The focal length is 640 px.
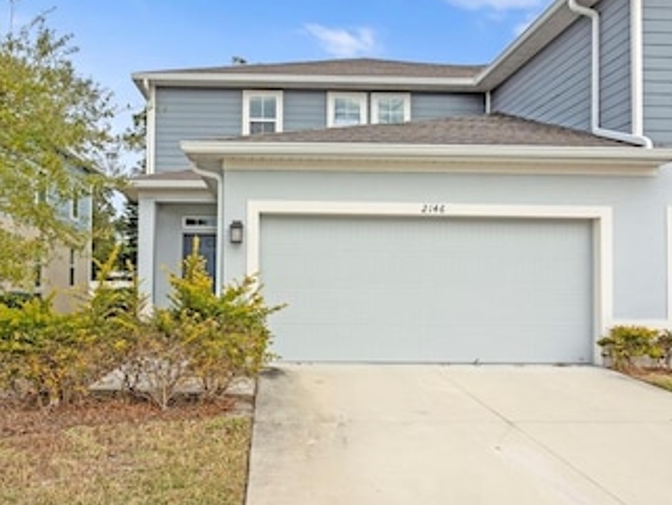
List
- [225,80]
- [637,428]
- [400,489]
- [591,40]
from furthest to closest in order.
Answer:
[225,80] > [591,40] > [637,428] > [400,489]

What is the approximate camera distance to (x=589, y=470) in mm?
4888

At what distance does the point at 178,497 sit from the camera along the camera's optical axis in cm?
402

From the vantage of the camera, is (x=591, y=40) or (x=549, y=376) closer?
(x=549, y=376)

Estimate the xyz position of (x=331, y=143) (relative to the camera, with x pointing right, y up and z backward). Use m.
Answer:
(-0.09, 1.50, -8.85)

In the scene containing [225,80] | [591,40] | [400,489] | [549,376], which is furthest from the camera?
[225,80]

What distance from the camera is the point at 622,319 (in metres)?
9.36

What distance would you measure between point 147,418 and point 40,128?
112 inches

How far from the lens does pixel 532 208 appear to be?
929 centimetres

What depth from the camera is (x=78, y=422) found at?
19.0ft

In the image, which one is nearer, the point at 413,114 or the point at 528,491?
the point at 528,491

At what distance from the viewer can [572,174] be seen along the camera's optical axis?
30.6 ft

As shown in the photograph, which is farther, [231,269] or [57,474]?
[231,269]

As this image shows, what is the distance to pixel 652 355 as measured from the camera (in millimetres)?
8935

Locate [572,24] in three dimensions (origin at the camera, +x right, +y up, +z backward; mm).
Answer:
(3947, 3858, -11180)

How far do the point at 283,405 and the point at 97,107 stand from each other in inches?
139

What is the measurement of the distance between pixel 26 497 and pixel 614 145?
8.49m

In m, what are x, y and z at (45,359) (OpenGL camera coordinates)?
(-2.91, -1.06, -6.17)

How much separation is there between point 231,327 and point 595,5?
7926 millimetres

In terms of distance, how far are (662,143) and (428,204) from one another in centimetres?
346

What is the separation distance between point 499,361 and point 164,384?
16.4ft

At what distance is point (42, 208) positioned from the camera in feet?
18.3

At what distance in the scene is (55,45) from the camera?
5.87 meters
